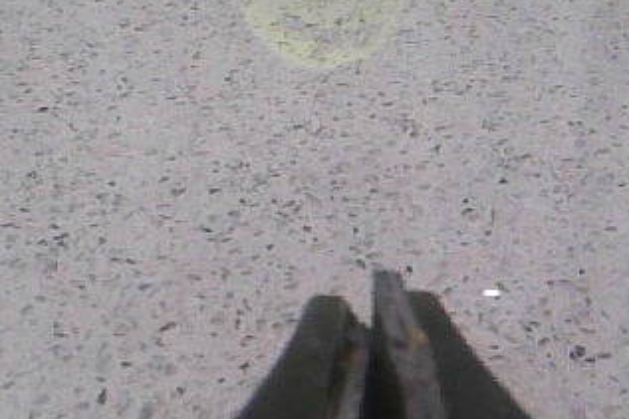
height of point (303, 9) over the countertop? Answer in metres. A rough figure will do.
0.00
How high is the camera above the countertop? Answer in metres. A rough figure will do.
0.13
